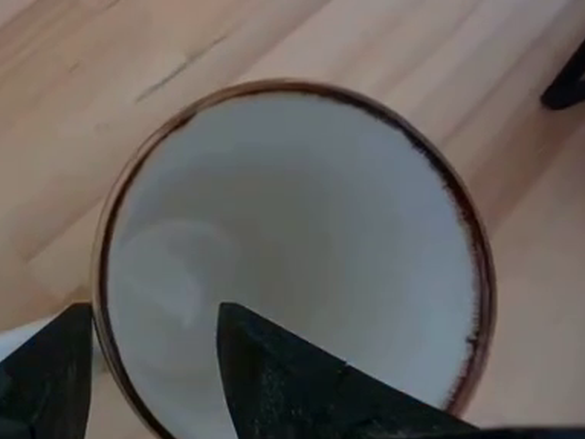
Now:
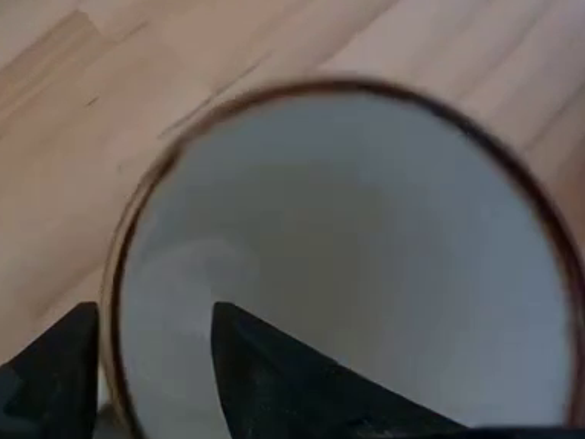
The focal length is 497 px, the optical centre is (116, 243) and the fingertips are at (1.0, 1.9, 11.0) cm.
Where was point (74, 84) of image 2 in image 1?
[58, 50]
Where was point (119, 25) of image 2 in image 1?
out of view
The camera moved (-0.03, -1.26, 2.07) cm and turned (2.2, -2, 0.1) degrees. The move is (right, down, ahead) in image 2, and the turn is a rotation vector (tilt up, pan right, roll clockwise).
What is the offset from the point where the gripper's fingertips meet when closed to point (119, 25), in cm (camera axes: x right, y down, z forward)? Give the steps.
Same point in image 1: out of view, so can't triangulate
Estimated depth ≈ 22.0 cm
Right of the camera = (x − centre x) × depth ÷ focal length = (119 − 116) × 22.0 ÷ 497 = 0.1 cm
Down from the camera = (y − centre y) × depth ÷ focal length = (25 − 243) × 22.0 ÷ 497 = -9.6 cm
From the fingertips = (right, down, depth) − fingertips = (0.1, -9.6, 22.0) − (1.0, 1.9, 11.0) = (-0.9, -11.5, 11.0) cm
If I closed now, would that point be between the fingertips? no
